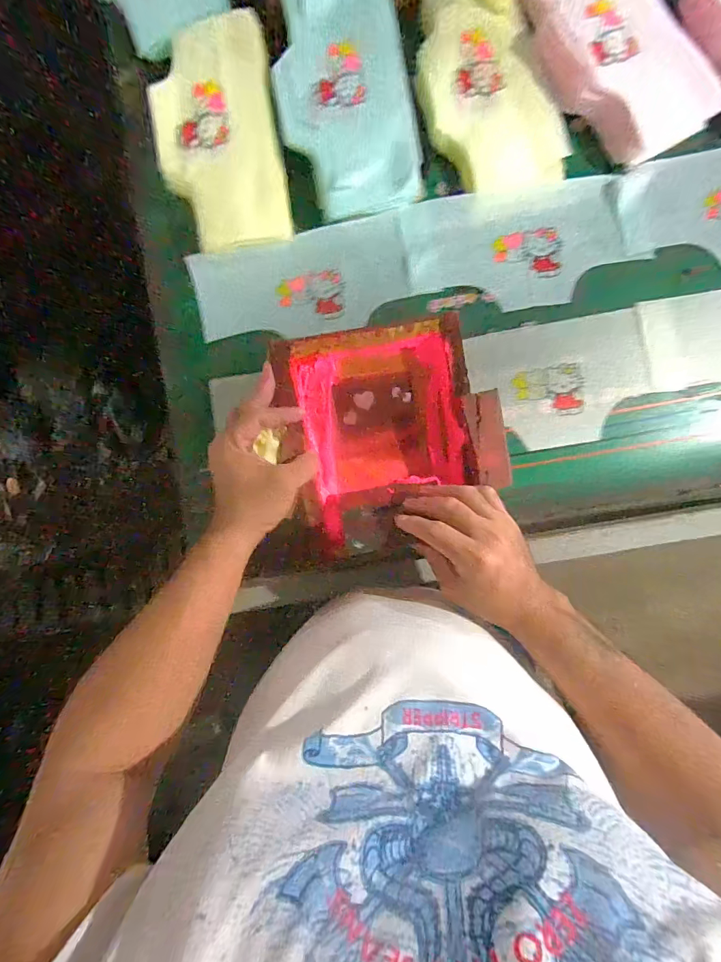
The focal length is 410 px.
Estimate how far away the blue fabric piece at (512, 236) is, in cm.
51.8
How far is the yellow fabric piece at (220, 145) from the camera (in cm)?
50.6
